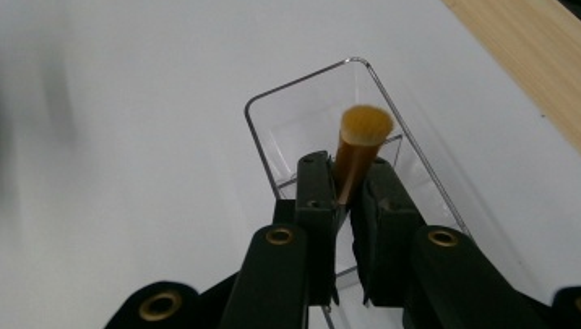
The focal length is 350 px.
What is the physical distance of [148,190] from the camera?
0.270 metres

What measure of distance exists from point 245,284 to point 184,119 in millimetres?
248

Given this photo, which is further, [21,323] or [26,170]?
[26,170]

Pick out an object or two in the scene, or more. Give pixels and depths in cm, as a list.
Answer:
- slim makeup brush (356,158): 7.8 cm

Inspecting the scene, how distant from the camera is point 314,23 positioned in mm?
302

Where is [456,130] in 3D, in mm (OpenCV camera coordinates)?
(120, -25, 248)

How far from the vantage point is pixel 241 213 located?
25.0 centimetres

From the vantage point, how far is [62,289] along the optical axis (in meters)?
0.252

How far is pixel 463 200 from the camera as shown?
23.1cm

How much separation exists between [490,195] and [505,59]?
134mm

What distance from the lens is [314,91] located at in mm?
166

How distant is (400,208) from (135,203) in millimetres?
237

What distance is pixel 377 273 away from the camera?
3.02 inches

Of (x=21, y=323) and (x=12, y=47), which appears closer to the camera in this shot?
(x=21, y=323)

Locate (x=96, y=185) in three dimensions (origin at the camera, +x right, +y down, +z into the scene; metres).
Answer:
(-0.150, 0.016, 0.279)

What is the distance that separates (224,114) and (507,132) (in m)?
0.210

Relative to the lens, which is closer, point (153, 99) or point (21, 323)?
point (21, 323)

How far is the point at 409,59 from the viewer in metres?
0.274
